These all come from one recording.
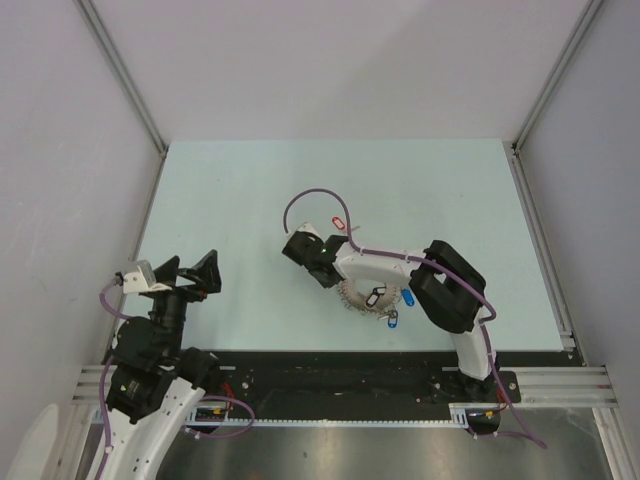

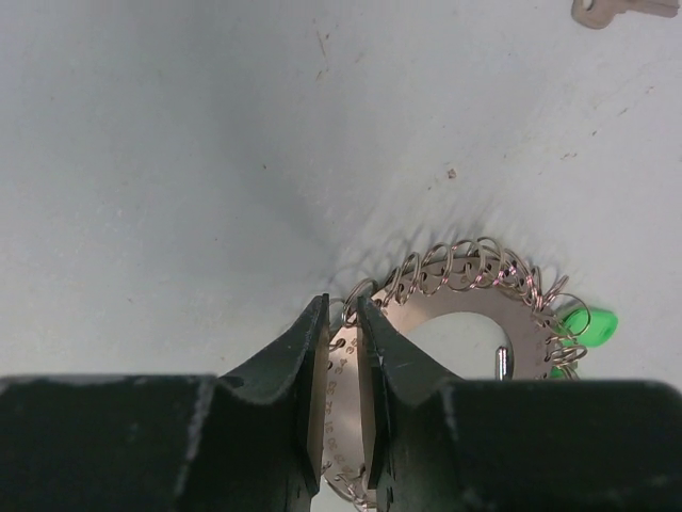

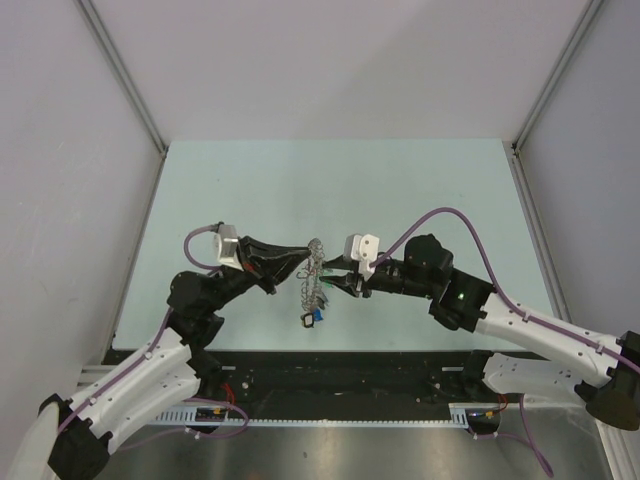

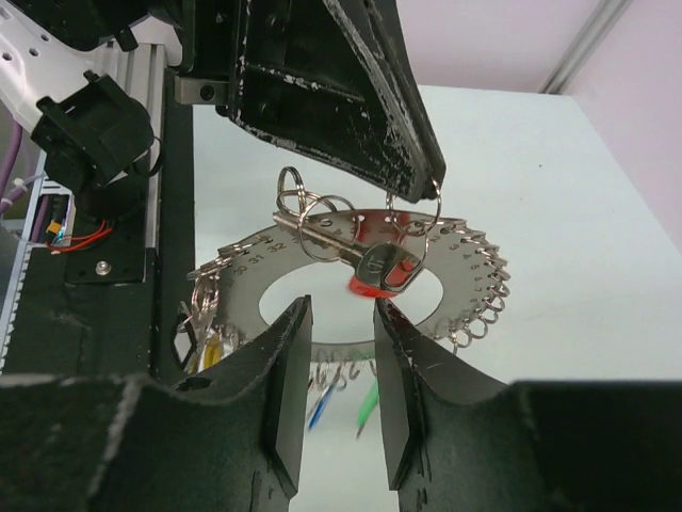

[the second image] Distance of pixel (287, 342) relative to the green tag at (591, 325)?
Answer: about 20.7 cm
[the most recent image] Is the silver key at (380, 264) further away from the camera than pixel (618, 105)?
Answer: no
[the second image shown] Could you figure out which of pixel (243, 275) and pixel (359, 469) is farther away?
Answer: pixel (359, 469)
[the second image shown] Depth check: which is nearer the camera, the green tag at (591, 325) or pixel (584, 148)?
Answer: pixel (584, 148)
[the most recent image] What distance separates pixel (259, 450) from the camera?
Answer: about 6.7 cm
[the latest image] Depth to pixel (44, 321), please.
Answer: about 38.2 cm
